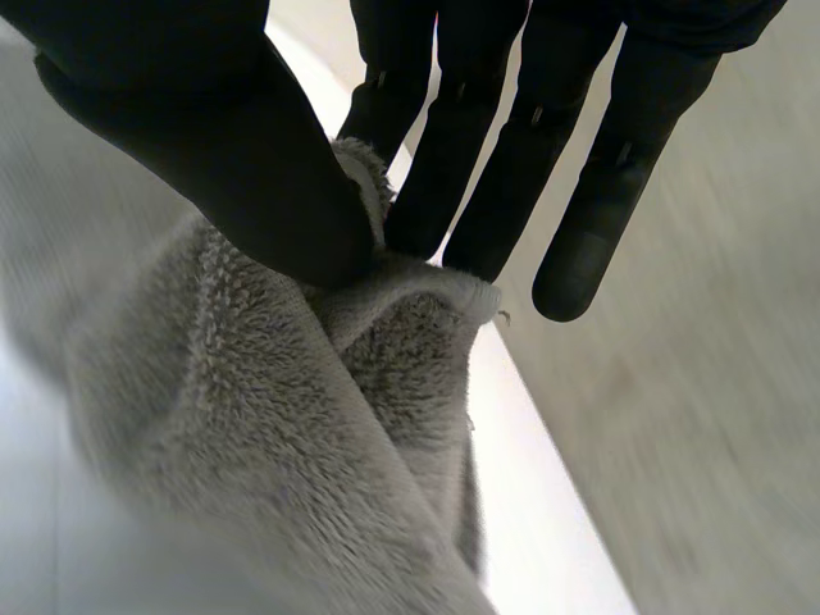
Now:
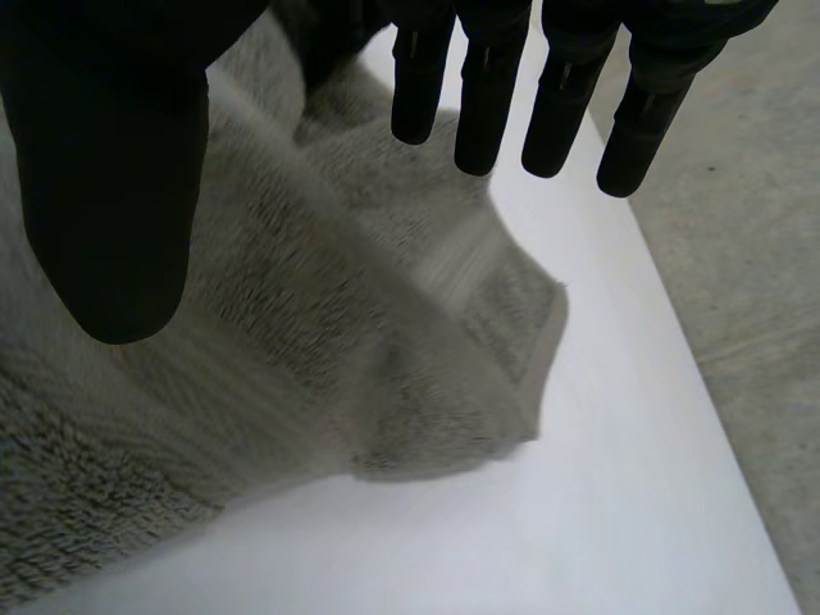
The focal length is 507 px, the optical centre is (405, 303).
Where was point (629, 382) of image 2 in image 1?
[482, 438]
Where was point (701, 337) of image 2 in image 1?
[533, 378]
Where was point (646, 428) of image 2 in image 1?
[500, 477]
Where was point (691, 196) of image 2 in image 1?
[511, 256]
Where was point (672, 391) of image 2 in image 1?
[516, 435]
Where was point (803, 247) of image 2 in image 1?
[597, 299]
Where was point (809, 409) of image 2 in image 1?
[615, 431]
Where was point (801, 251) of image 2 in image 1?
[596, 302]
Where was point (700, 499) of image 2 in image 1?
[548, 527]
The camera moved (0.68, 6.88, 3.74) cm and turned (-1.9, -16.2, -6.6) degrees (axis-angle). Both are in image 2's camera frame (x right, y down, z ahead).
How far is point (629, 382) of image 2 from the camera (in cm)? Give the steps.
Match in image 1: (482, 438)
Lens distortion: small
Corrected for the turn = (482, 438) rotated by (1.9, 16.2, 6.6) degrees = (621, 448)
Parallax in y = 448 − 382 = 66 px
Pixels from centre = 448 − 303 = 145 px
Depth = (focal length × move down − pixels from centre × move ahead) ÷ parallax = (507 × 6.88 − 145 × 3.74) ÷ 66 = (3488.16 − 542.3) ÷ 66 = 2945.86 ÷ 66 = 44.6 cm
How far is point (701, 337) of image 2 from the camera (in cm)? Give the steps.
Match in image 1: (533, 378)
Lens distortion: small
Corrected for the turn = (533, 378) rotated by (1.9, 16.2, 6.6) degrees = (690, 394)
Parallax in y = 394 − 337 = 57 px
Pixels from centre = 394 − 303 = 91 px
Depth = (focal length × move down − pixels from centre × move ahead) ÷ parallax = (507 × 6.88 − 91 × 3.74) ÷ 57 = (3488.16 − 340.34) ÷ 57 = 3147.82 ÷ 57 = 55.2 cm
